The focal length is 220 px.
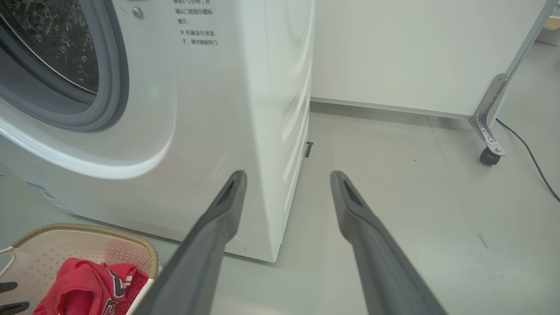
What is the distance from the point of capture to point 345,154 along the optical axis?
699 millimetres

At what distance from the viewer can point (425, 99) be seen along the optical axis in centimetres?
73.6

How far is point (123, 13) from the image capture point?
17.3 cm

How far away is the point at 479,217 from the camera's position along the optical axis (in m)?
0.520

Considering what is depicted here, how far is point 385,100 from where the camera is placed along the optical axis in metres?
0.775

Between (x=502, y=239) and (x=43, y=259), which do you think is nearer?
(x=43, y=259)

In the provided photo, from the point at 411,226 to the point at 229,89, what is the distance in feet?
1.753

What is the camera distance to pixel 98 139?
11.98 inches

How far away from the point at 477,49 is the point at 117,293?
1.014m

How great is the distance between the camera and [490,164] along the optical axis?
25.52 inches

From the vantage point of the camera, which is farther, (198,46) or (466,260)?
(466,260)

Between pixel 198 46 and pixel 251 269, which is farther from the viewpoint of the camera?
pixel 251 269

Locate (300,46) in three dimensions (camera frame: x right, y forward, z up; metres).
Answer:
(0.035, 0.352, 0.183)

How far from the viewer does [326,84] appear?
0.789 metres

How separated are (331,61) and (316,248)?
1.959ft

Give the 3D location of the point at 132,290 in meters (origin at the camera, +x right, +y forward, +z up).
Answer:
(-0.250, 0.353, -0.229)

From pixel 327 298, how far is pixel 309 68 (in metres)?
0.491
